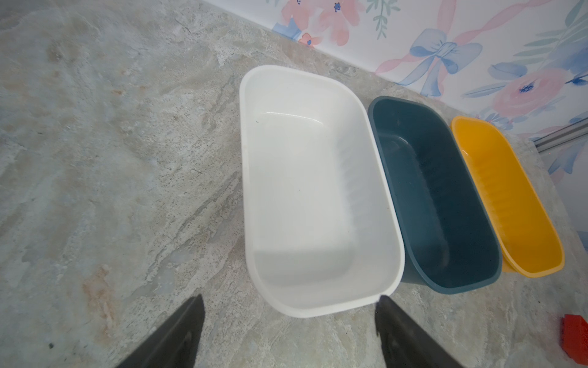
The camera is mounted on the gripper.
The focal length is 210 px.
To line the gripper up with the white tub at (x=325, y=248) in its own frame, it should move 1.8 in to the right and 3.4 in down.
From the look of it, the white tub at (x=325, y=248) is 10.0 in from the camera.
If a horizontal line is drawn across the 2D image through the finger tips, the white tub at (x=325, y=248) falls above it.
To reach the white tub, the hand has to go right.
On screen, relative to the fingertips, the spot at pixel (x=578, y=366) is lower.
